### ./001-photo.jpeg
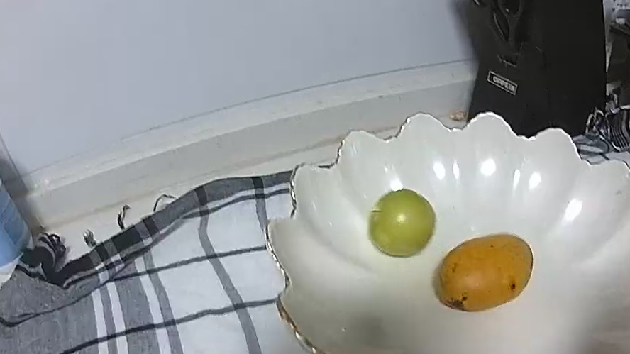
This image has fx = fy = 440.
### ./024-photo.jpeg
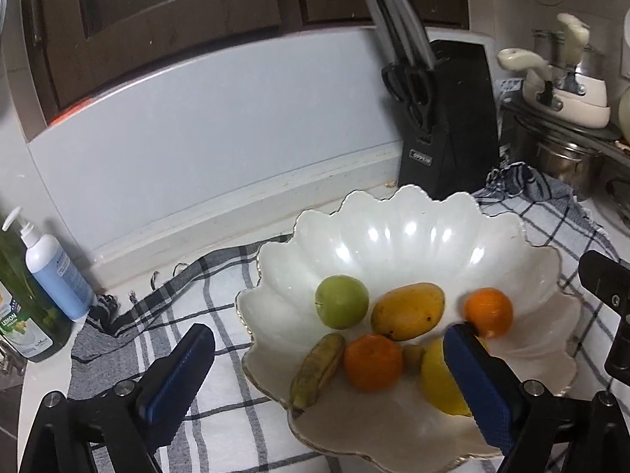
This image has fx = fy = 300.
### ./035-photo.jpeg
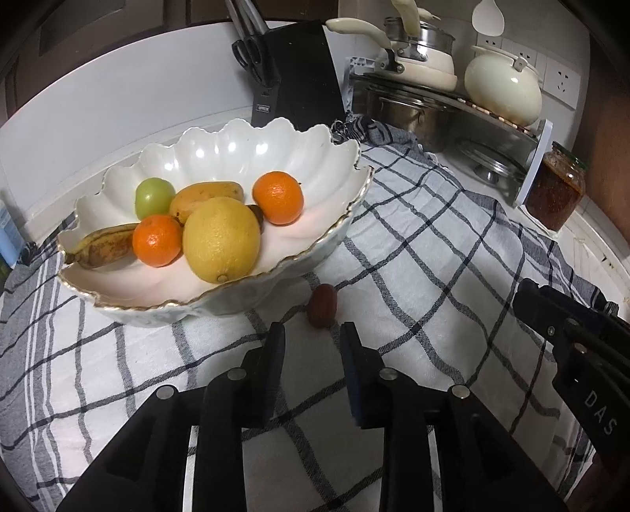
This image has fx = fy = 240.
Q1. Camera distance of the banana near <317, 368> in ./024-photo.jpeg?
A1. roughly 18.7 centimetres

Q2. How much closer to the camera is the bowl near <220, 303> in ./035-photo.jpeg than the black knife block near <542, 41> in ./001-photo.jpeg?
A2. 23.3 centimetres

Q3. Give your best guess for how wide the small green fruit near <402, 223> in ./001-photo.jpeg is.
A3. roughly 4.6 centimetres

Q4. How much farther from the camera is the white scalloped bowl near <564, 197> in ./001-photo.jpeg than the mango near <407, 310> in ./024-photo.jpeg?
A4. 8.3 centimetres

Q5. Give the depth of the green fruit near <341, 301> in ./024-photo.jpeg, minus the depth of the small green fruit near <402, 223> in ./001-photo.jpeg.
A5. -4.7 centimetres

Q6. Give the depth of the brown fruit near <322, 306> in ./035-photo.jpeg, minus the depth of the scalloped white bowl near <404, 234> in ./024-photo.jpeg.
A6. -17.1 centimetres

